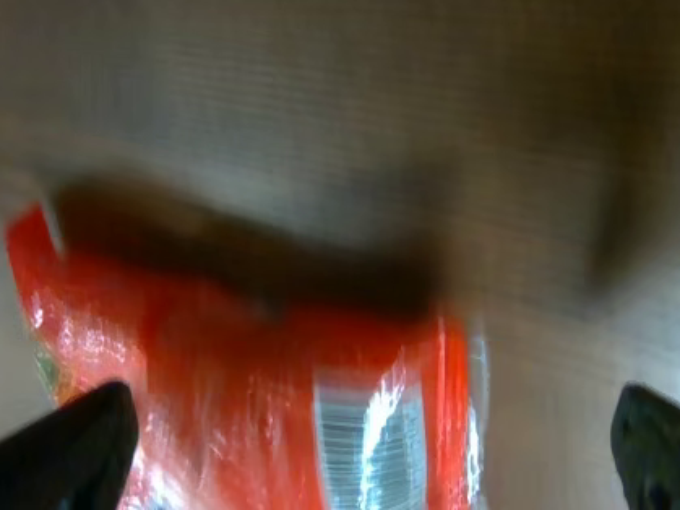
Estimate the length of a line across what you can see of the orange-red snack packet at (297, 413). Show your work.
Real span ≈ 13.5 cm
Edges: (44, 348), (476, 460)
Span in pixels = √((476 - 44)² + (460 - 348)²) = 446 px
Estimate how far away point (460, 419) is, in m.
0.134
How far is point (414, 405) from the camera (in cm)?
12.7
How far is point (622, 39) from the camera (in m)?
0.091
